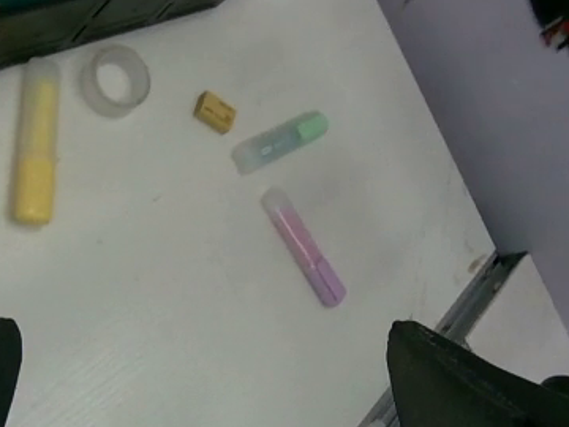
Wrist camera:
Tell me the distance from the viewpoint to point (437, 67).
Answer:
I'd estimate 0.776 meters.
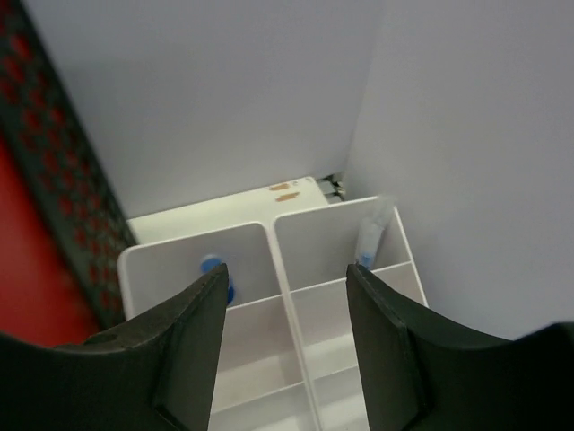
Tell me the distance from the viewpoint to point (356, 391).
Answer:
I'd estimate 0.294 meters.
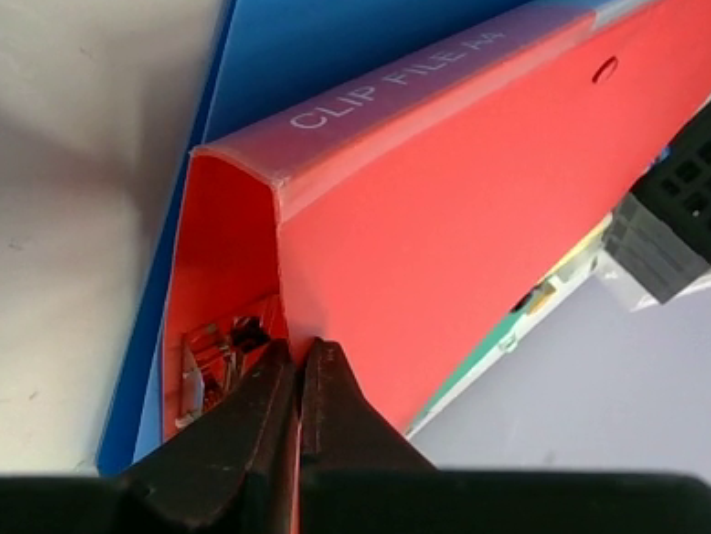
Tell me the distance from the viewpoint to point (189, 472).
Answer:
I'd estimate 0.078 meters.
